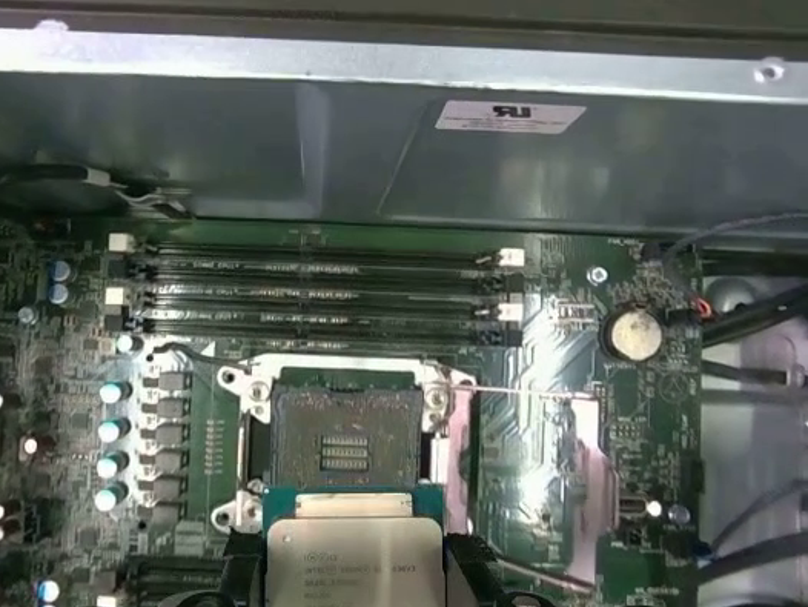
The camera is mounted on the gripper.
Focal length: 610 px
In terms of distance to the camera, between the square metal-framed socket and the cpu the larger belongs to the square metal-framed socket.
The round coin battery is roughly 2 cm across.
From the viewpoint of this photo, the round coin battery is 24 cm away.
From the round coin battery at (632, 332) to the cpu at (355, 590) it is 16 cm.
